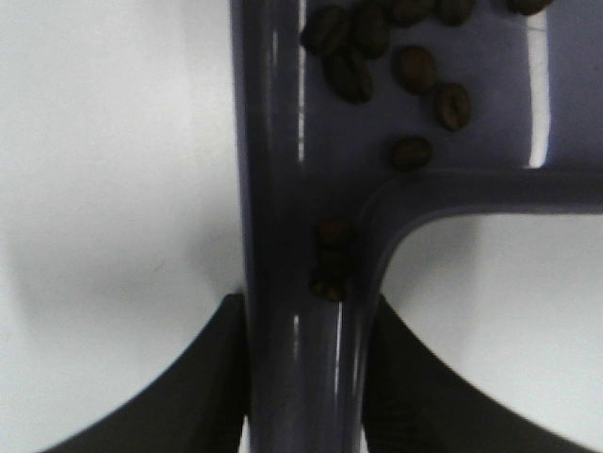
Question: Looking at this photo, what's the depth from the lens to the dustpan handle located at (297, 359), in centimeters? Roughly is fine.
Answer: 13 cm.

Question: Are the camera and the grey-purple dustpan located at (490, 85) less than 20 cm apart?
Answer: Yes.

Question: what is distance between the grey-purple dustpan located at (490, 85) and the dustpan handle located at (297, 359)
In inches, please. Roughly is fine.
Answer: 3 in.

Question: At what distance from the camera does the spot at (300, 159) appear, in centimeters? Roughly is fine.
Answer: 11 cm.

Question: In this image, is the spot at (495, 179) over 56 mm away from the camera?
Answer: Yes.

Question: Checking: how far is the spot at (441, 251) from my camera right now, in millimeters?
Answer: 122 mm.

